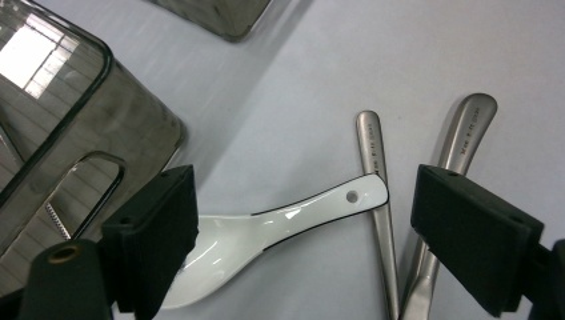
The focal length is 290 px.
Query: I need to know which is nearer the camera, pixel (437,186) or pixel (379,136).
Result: pixel (437,186)
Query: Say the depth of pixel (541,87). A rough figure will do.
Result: roughly 161 millimetres
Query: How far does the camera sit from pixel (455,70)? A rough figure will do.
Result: roughly 167 millimetres
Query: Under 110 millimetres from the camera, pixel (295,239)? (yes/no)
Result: no
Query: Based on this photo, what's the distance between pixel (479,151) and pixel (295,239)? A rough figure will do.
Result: roughly 111 millimetres
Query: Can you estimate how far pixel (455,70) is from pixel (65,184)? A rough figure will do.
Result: roughly 236 millimetres
